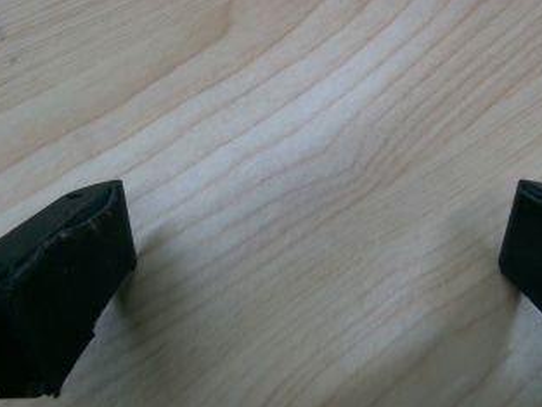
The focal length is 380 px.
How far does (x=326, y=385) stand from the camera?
0.274 ft

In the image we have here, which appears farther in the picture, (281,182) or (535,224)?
(281,182)

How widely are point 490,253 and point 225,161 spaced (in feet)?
0.244

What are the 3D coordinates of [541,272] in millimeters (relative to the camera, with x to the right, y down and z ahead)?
(54, 14, 72)

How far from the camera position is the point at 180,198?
0.103 metres

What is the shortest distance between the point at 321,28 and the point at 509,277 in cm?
9.5

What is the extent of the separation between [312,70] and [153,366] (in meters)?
0.094

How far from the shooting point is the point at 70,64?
0.403ft

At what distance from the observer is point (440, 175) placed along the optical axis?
102 mm

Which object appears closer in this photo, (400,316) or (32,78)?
(400,316)

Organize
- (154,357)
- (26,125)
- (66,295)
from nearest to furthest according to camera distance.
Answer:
(66,295) → (154,357) → (26,125)

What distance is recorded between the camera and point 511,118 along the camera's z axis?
0.108 m

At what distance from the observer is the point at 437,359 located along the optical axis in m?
0.084

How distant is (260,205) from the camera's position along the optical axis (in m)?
0.101

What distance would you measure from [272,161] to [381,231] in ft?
0.116

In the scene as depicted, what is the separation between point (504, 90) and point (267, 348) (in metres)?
0.104

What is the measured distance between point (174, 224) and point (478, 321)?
0.080m

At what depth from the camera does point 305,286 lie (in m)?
0.092

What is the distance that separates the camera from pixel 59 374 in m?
0.062

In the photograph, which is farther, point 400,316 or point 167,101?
point 167,101

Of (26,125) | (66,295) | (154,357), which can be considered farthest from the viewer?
(26,125)

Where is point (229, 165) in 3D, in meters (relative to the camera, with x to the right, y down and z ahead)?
(-0.011, -0.011, 0.106)

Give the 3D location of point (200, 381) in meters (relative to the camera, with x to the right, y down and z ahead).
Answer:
(-0.016, 0.040, 0.085)
